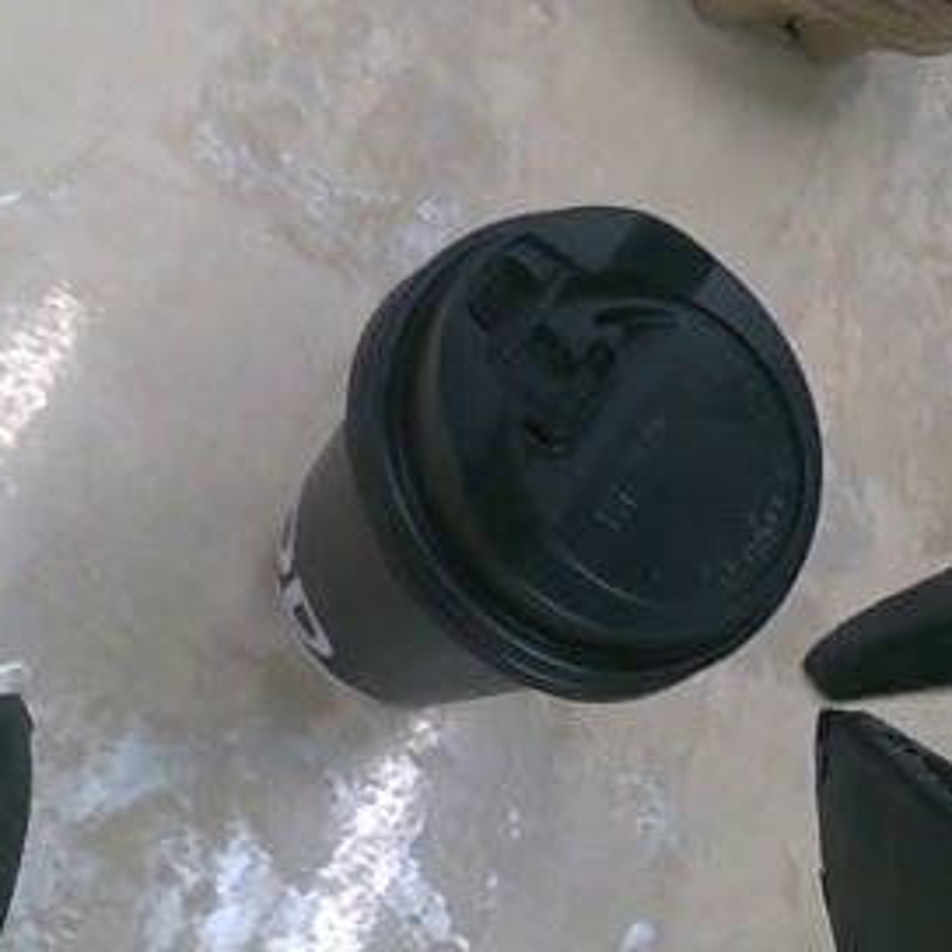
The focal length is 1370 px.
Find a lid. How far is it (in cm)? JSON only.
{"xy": [614, 425], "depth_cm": 23.5}
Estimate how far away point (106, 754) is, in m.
0.299
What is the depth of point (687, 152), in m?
0.421
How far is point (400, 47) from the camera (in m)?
0.387
